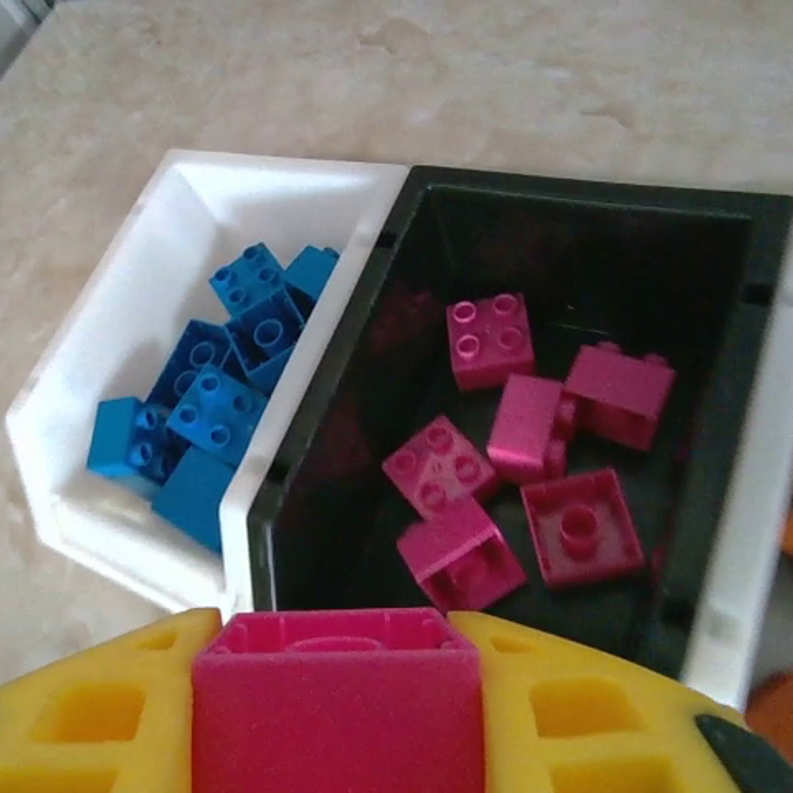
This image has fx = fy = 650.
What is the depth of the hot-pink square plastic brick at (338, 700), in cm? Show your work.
Real span ≈ 2.9 cm
Edges: (194, 700), (479, 700)
Span in the image = 479 - 194 = 285 px
Distance from the camera = focal length * real span / span in the image = 650 * 2.9 / 285 = 6.6 cm
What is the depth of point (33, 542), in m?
0.326
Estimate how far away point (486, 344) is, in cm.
25.7
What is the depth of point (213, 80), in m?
0.445
